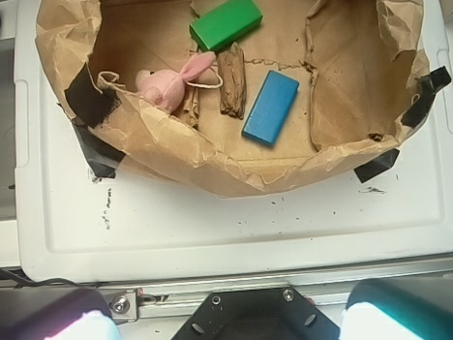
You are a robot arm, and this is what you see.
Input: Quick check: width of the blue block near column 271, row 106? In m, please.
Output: 0.030m.
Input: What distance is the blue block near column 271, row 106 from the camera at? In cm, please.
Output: 27.6cm.
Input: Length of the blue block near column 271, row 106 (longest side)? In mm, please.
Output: 64mm.
